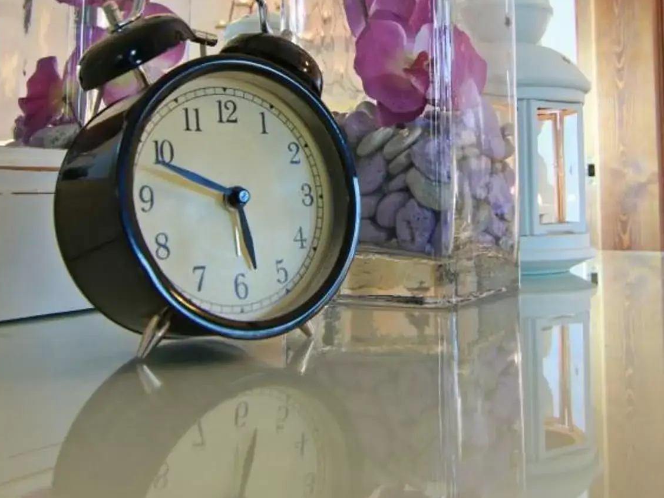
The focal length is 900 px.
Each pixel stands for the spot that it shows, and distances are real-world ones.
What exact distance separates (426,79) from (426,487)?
0.36 m

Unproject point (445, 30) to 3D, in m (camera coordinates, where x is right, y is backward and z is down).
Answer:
(0.07, -0.56, -0.14)

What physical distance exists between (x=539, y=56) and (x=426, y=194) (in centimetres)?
28

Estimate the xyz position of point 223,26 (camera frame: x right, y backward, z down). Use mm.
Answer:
(-113, -943, -237)

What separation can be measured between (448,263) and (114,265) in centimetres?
22

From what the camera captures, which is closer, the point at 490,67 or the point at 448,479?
the point at 448,479

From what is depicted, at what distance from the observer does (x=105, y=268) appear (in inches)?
16.6

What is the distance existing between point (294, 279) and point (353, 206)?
1.9 inches

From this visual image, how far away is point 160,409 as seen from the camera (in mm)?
335

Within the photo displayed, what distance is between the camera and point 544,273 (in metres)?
0.78

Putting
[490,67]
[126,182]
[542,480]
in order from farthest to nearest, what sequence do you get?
[490,67] > [126,182] > [542,480]

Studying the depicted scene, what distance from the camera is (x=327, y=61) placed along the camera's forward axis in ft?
2.01

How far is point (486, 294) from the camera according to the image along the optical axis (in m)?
0.60

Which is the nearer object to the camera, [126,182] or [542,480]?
[542,480]

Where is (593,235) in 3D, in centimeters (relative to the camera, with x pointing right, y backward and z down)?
(53, -179, -3)

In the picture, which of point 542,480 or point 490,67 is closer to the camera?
point 542,480

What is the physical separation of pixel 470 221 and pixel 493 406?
0.26m

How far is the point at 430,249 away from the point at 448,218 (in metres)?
0.02

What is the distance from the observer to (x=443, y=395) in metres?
0.35

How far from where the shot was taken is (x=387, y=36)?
56 centimetres

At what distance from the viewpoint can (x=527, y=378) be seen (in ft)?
1.24

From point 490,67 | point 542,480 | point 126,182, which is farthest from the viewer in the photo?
point 490,67

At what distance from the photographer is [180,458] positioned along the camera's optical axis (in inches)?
10.7
